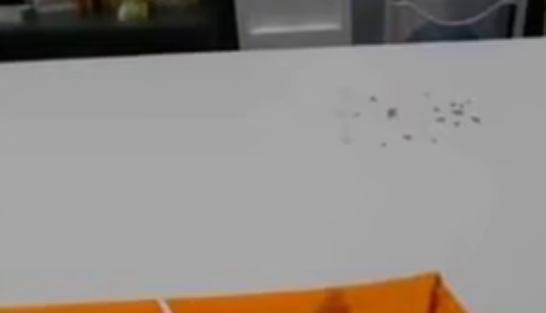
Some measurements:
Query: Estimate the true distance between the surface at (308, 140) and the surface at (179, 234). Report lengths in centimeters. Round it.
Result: around 15 cm
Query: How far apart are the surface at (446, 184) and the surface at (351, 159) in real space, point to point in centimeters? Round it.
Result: around 8 cm
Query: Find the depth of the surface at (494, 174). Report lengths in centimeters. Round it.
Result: around 46 cm
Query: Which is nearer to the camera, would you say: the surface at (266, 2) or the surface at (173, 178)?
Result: the surface at (173, 178)
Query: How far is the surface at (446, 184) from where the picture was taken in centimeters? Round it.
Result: around 45 cm
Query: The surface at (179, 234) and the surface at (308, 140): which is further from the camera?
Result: the surface at (308, 140)
